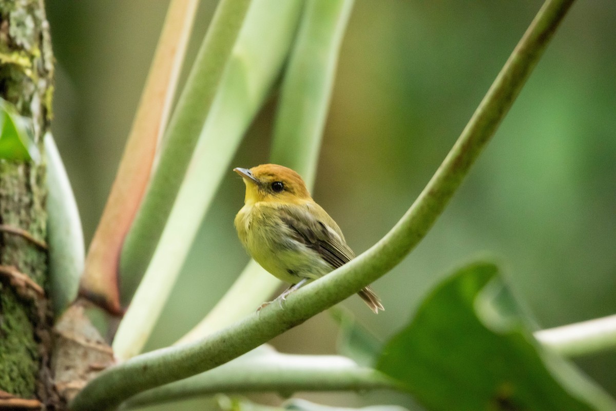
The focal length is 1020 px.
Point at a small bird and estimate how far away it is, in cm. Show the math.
Location: (291, 230)
Edge pixels: (237, 169), (376, 313)
Size in pixels = sqrt((376 - 237)^2 + (313 - 169)^2) = 200 px
Actual size: about 9.2 cm
Depth = focal length * actual size / size in pixels = 1020 * 9.2 / 200 = 46.9 cm
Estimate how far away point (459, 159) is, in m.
0.294
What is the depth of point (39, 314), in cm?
42.0
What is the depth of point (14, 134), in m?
0.327
